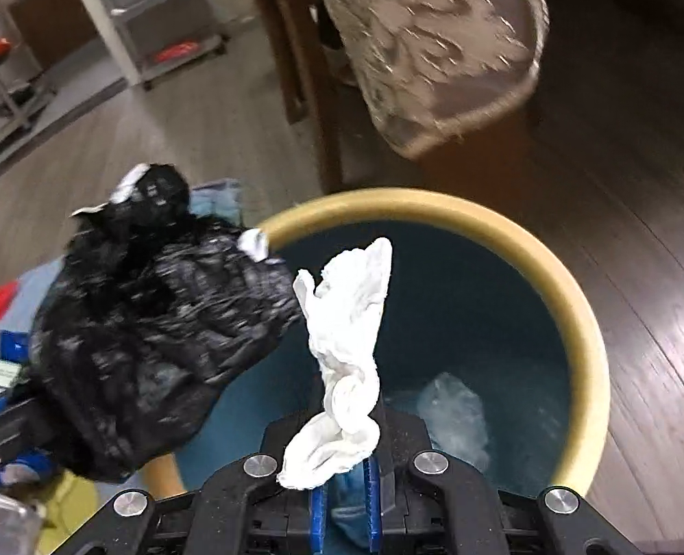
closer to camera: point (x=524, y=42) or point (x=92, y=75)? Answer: Point (x=524, y=42).
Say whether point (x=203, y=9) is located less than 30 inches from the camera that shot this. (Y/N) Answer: N
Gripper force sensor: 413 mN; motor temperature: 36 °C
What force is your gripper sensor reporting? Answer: The gripper force sensor is reporting 413 mN.
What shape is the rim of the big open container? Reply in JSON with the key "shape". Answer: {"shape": "round"}
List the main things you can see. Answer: I can see a black plastic bag, a twisted white item, an open bin, a covered chair, a wood-look floor and my gripper.
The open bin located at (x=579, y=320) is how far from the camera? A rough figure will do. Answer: Somewhere near 7 inches.
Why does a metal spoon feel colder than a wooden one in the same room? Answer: Metal conducts heat away from your hand faster than wood does.
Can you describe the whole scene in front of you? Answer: My gripper is holding a twisted white item over a large open bin with a yellowish rim and a blue inside. A crumpled black plastic bag is on the left, with some colourful items partly hidden behind it. Behind the bin there is a chair with a patterned fabric cover on a wood-look floor.
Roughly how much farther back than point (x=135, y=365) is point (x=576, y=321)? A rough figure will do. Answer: It's 2 inches farther away.
